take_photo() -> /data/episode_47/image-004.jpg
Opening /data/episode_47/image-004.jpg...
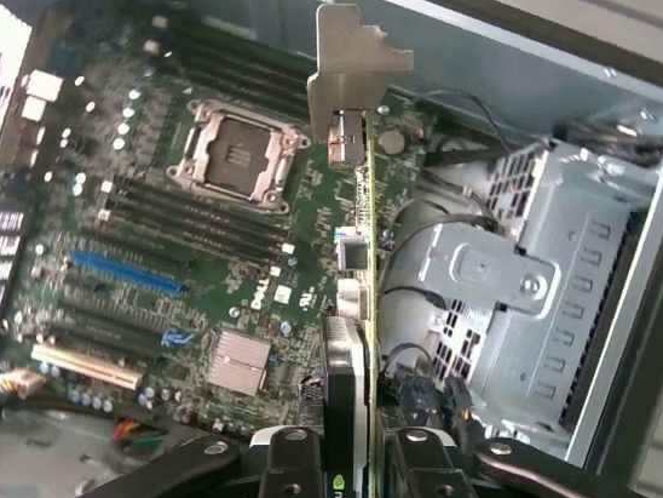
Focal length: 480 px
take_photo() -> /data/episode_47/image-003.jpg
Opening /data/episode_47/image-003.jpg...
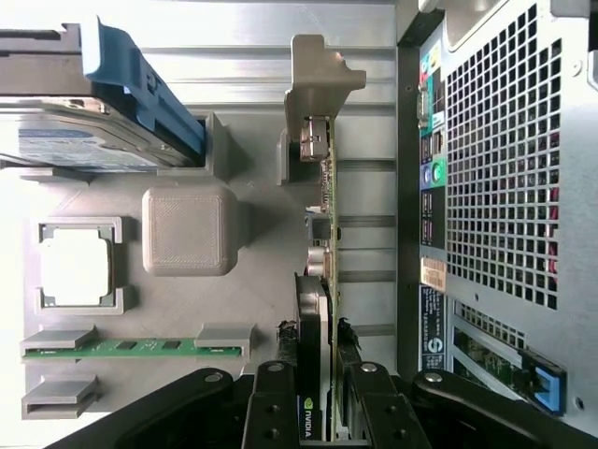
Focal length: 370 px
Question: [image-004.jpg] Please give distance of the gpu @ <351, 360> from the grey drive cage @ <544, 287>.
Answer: 8.9 inches

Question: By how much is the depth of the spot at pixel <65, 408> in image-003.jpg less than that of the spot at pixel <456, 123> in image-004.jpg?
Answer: 6.7 inches

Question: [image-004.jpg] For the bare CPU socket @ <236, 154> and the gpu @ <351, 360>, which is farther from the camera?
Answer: the bare CPU socket

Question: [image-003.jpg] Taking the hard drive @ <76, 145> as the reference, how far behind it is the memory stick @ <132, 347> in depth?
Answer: 3.1 inches

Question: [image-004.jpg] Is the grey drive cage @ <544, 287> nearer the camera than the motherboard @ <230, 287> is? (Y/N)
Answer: Y

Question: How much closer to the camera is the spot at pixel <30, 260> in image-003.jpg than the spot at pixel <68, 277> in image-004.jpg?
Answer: 5.0 inches

